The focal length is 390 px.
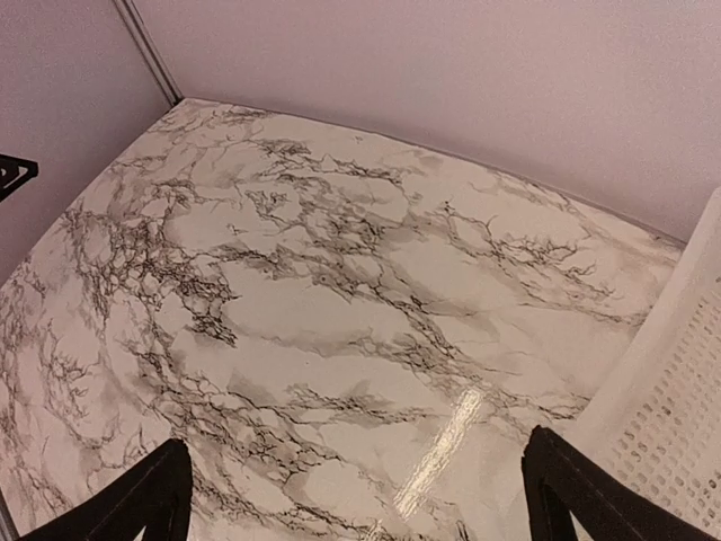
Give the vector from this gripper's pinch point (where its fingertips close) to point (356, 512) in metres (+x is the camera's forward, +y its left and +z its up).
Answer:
(0.161, -0.003, -0.133)

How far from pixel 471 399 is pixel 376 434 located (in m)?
0.080

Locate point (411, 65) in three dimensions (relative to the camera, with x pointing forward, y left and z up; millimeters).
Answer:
(402, -69, 231)

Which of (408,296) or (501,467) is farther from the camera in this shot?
(408,296)

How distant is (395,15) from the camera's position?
14.09 inches

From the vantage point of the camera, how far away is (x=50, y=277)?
50.9cm

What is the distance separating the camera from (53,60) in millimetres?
531

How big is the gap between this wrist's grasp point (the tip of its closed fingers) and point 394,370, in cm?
22.7

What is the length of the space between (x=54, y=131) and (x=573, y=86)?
87.0 centimetres

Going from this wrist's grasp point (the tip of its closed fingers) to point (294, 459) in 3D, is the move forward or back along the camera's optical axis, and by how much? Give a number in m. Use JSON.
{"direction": "forward", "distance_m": 0.195}

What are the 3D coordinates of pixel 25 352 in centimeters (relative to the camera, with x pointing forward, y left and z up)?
(42.8, 48.5, -12.6)

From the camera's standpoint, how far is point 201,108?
68.4 cm

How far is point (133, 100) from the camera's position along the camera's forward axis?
0.720m

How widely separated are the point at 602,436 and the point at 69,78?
0.980 meters

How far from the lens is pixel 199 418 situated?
0.325 m

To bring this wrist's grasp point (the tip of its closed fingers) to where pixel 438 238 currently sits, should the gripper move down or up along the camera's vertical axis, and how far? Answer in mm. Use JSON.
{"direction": "up", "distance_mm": 81}

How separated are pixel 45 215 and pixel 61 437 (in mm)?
526

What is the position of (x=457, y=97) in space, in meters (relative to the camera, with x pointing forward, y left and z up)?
(0.398, -0.120, 0.191)

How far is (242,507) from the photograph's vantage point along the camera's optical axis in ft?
0.889

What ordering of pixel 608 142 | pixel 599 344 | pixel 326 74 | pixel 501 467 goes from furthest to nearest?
pixel 326 74
pixel 608 142
pixel 599 344
pixel 501 467

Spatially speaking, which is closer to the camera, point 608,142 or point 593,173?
point 608,142

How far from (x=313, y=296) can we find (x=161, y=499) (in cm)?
30.1

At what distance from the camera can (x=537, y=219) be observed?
0.367m

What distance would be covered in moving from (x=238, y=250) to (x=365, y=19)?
30.6cm

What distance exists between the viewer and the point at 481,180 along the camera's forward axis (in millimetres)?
413

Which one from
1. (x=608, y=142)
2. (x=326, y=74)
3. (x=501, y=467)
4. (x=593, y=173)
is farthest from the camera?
(x=326, y=74)

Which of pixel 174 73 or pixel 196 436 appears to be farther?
pixel 174 73
